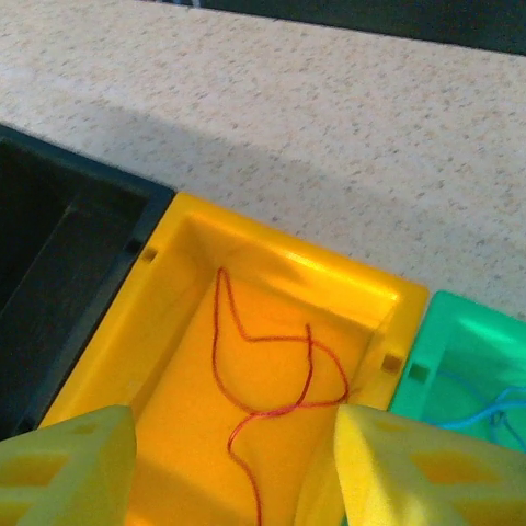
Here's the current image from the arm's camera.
**Question:** Hooking the green bin @ (x=489, y=312) and towing it rightward across the picture would take it which way, away from the centre or toward the centre?
**Answer:** away from the centre

**Question:** If a printed copy of the photo were rotated by 180 degrees once, where would the green bin @ (x=489, y=312) be, right or left?
**Answer:** left

